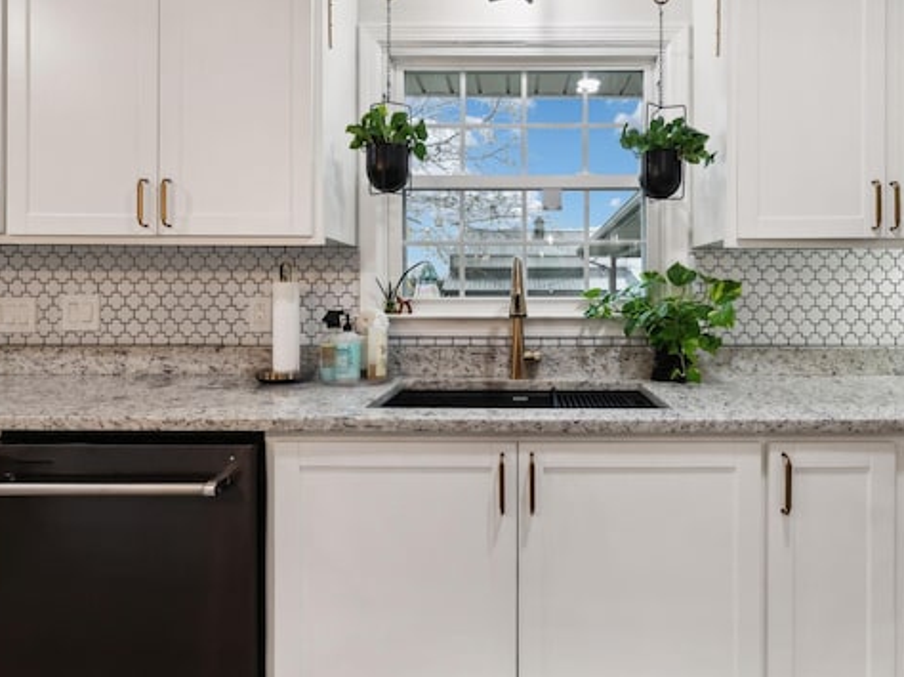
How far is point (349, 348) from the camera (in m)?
1.896
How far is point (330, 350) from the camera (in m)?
1.900
